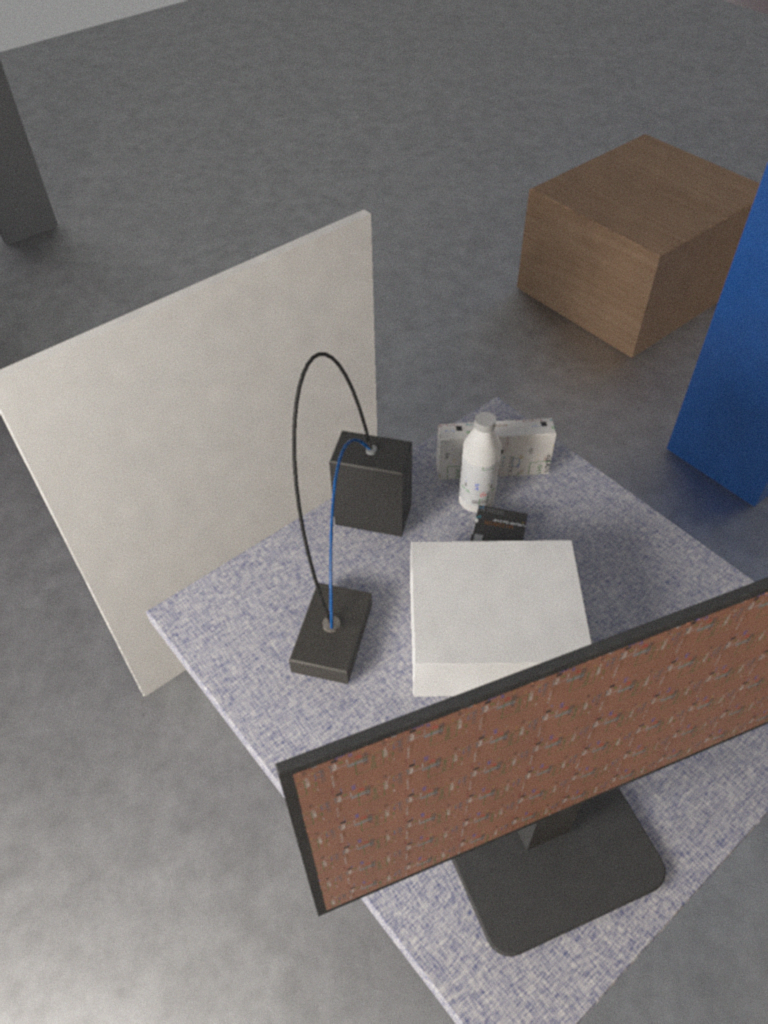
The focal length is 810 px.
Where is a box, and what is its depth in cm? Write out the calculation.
Position in the image: (491, 610)
Edge pixels: (411, 619), (585, 614)
Size in pixels = √((585 - 411)² + (619 - 614)²) = 174 px
Physical size ≈ 22.3 cm
Depth = focal length × physical size / size in pixels = 810 × 22.3 / 174 = 103.8 cm
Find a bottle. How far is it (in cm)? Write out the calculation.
Position in the image: (480, 464)
Edge pixels: (462, 460), (498, 464)
Size in pixels = √((498 - 462)² + (464 - 460)²) = 36 px
Physical size ≈ 5.3 cm
Depth = focal length × physical size / size in pixels = 810 × 5.3 / 36 = 119.2 cm
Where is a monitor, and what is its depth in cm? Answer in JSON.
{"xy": [533, 773], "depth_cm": 70.5}
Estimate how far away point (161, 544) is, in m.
1.64
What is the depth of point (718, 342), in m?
2.09
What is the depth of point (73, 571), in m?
2.17
